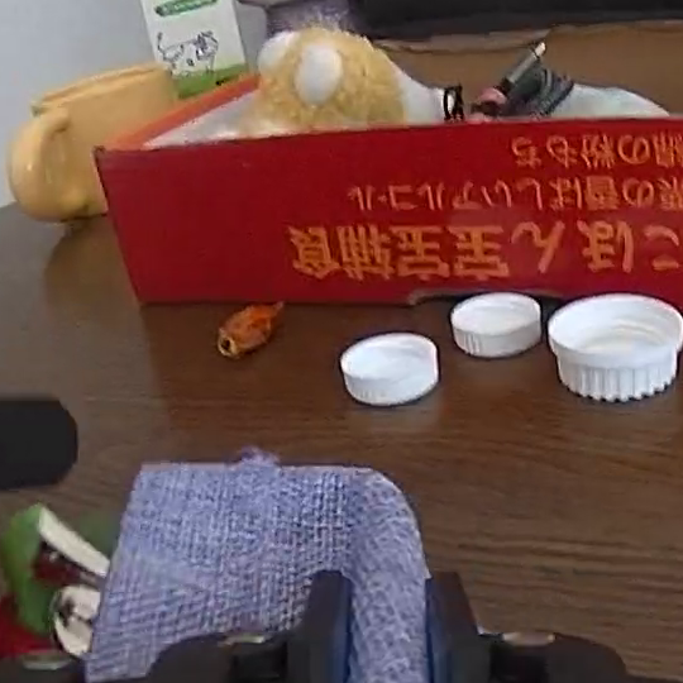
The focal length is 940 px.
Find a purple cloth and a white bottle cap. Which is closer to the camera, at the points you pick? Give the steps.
Purple cloth: pixel (316, 517), depth ≈ 15.2 cm
White bottle cap: pixel (393, 368), depth ≈ 29.8 cm
Comparison: 15.2 < 29.8
Closer: purple cloth
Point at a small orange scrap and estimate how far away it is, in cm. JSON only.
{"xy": [246, 329], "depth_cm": 34.4}
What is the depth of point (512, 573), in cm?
21.5
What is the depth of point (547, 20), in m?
0.643
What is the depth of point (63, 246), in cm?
51.9
